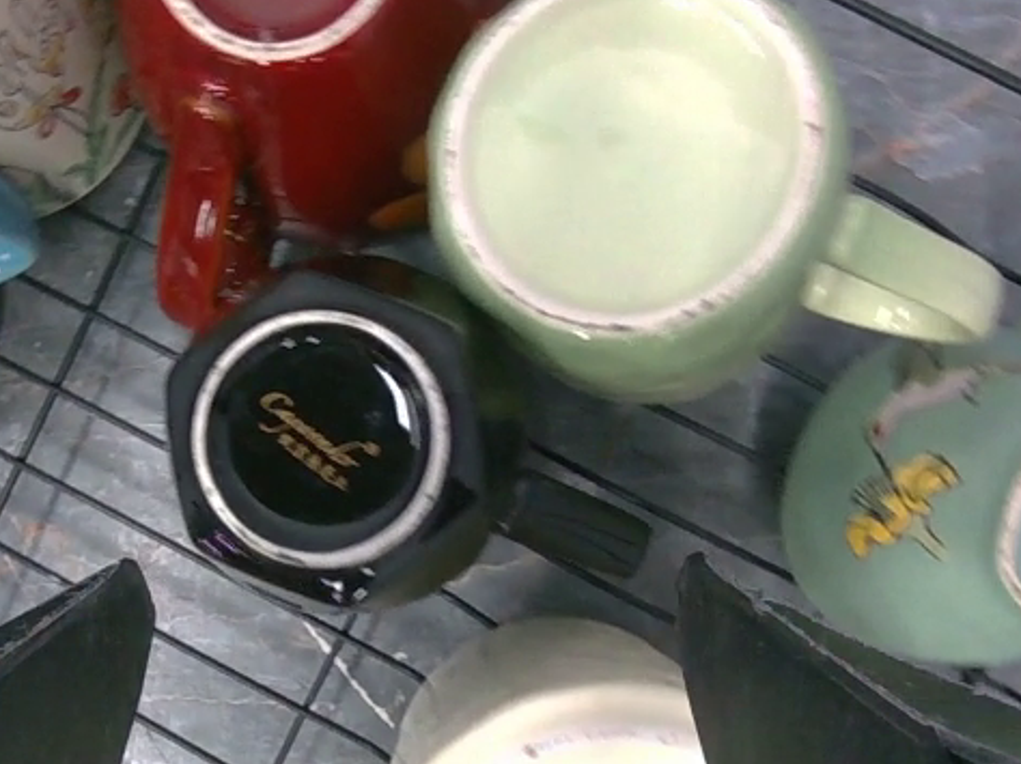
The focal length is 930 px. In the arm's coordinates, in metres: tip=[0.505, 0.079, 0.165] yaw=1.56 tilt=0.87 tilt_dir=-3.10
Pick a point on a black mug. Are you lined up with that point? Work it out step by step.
Black mug: pixel (345, 399)
Where the gripper would land if lowered vertically: (420, 566)
Offset right in the image ≈ -0.013 m
Offset up in the image ≈ 0.031 m
Image right, in the arm's axes = (cos(yaw), sin(yaw)) = (cos(1.56), sin(1.56)) = (0.011, 1.000)
Image up, in the arm's axes = (-sin(yaw), cos(yaw)) = (-1.000, 0.011)
Move = offset right * image right + offset up * image up = -0.013 * (0.011, 1.000) + 0.031 * (-1.000, 0.011) = (-0.031, -0.013) m
Goal = tip + move = (0.505, 0.079) + (-0.031, -0.013) = (0.474, 0.066) m
Distance to move = sqrt((-0.031)^2 + (-0.013)^2) = 0.034 m
Lined up (within 0.02 m)? 0.034 >= 0.02, so no
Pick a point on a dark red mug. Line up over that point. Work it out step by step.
Dark red mug: pixel (287, 50)
Where the gripper would land if lowered vertically: (420, 566)
Offset right in the image ≈ -0.029 m
Offset up in the image ≈ 0.106 m
Image right, in the arm's axes = (cos(yaw), sin(yaw)) = (cos(1.56), sin(1.56)) = (0.011, 1.000)
Image up, in the arm's axes = (-sin(yaw), cos(yaw)) = (-1.000, 0.011)
Move = offset right * image right + offset up * image up = -0.029 * (0.011, 1.000) + 0.106 * (-1.000, 0.011) = (-0.106, -0.028) m
Goal = tip + move = (0.505, 0.079) + (-0.106, -0.028) = (0.399, 0.051) m
Distance to move = sqrt((-0.106)^2 + (-0.028)^2) = 0.110 m
Already lined up (within 0.02 m)? 0.110 >= 0.02, so no
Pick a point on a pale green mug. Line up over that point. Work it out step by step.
Pale green mug: pixel (649, 216)
Where the gripper would land if lowered vertically: (420, 566)
Offset right in the image ≈ 0.043 m
Offset up in the image ≈ 0.065 m
Image right, in the arm's axes = (cos(yaw), sin(yaw)) = (cos(1.56), sin(1.56)) = (0.011, 1.000)
Image up, in the arm's axes = (-sin(yaw), cos(yaw)) = (-1.000, 0.011)
Move = offset right * image right + offset up * image up = 0.043 * (0.011, 1.000) + 0.065 * (-1.000, 0.011) = (-0.065, 0.044) m
Goal = tip + move = (0.505, 0.079) + (-0.065, 0.044) = (0.440, 0.123) m
Distance to move = sqrt((-0.065)^2 + 0.044^2) = 0.078 m
Already lined up (within 0.02 m)? 0.078 >= 0.02, so no
